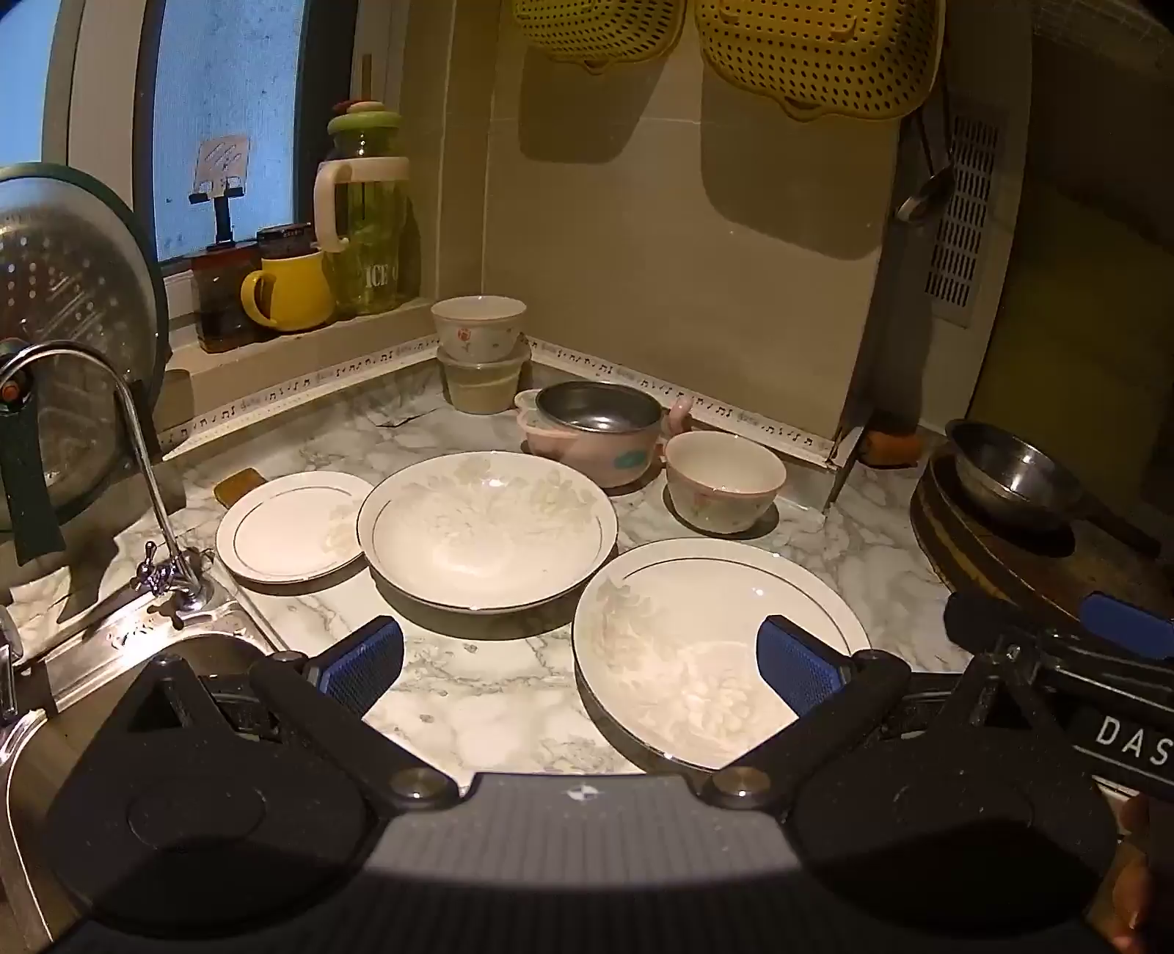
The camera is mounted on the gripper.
Query: Set the gripper width for the white plate at pixel <491, 531>: how wide is it, in millimeters? Digits only.
Result: 198
Query: For a two-finger grasp, how wide is the white bowl at pixel <475, 326>, in millimeters? Digits only.
Result: 98
Query: So how far away from us is the white bowl at pixel <475, 326> in this picture, in millimeters? Digits only.
Result: 579
